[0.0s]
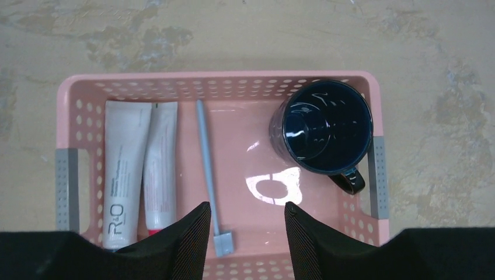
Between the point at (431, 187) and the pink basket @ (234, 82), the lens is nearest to the pink basket @ (234, 82).
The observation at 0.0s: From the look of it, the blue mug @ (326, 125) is 30.5 cm from the camera.
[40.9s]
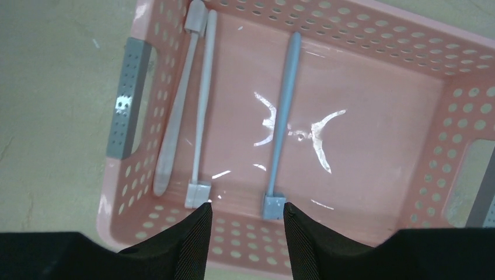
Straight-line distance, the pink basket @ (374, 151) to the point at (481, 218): 10.1 cm.
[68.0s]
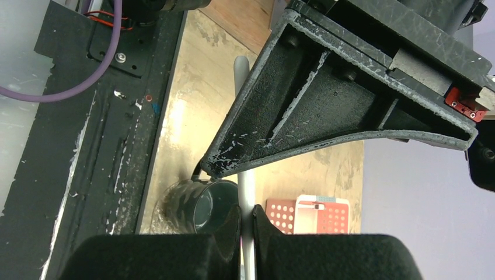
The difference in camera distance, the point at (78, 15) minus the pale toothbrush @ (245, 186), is 17.5 cm.
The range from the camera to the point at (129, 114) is 34.6 cm.
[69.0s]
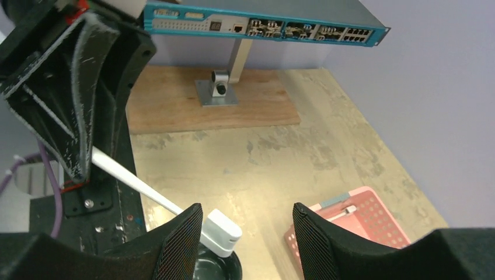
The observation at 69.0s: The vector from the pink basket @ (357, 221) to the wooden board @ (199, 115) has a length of 44.6 cm.
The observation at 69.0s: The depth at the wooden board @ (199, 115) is 62.0 cm.
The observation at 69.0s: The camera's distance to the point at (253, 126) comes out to 66.4 cm.
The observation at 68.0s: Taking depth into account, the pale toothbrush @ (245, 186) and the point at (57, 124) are 27.3 cm apart.
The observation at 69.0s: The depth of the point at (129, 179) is 20.2 cm.
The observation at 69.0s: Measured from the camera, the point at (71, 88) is 17.8 cm away.
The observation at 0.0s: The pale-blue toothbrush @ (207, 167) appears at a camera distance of 29.6 cm.
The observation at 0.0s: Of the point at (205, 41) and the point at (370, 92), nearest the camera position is the point at (370, 92).
